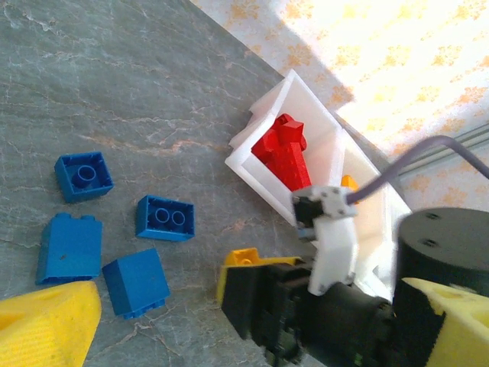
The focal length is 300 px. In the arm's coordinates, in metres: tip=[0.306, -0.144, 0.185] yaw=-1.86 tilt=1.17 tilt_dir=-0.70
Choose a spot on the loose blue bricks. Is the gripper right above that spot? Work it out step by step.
Loose blue bricks: pixel (164, 219)
Spot straight below the gripper: (72, 335)
Gap right in the picture: about 0.046 m
Gap up in the picture: about 0.094 m
Picture right, in the arm's axes = (cos(yaw), sin(yaw)) = (cos(-1.86), sin(-1.86)) = (-0.285, -0.958)
Picture up, in the arm's axes = (-sin(yaw), cos(yaw)) = (0.958, -0.285)
Move = gap right * picture right + gap up * picture up = 0.046 * (-0.285, -0.958) + 0.094 * (0.958, -0.285) = (0.077, -0.071) m
Target = tip + move = (0.306, -0.144) + (0.077, -0.071) = (0.383, -0.215) m
Distance to move = sqrt(0.077^2 + (-0.071)^2) = 0.105 m
Lined up (within 0.02 m)? 0.105 >= 0.02, so no
